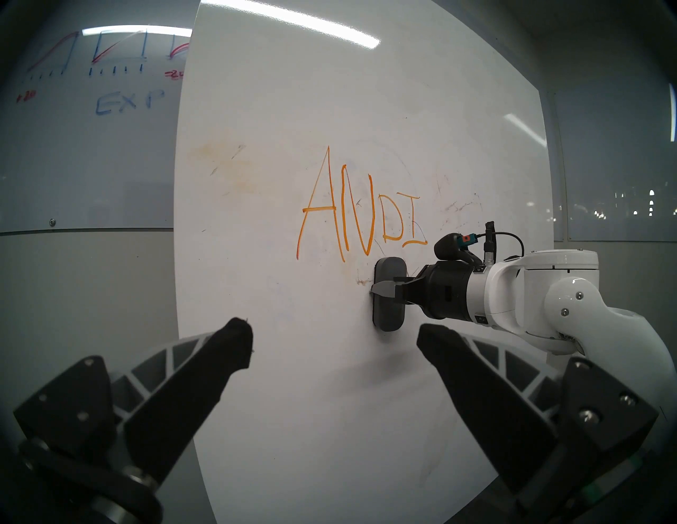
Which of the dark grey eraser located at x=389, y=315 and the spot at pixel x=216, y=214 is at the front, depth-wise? The spot at pixel x=216, y=214.
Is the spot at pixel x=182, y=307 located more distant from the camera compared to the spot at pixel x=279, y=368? No.
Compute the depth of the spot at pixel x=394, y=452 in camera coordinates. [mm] 482 millimetres.
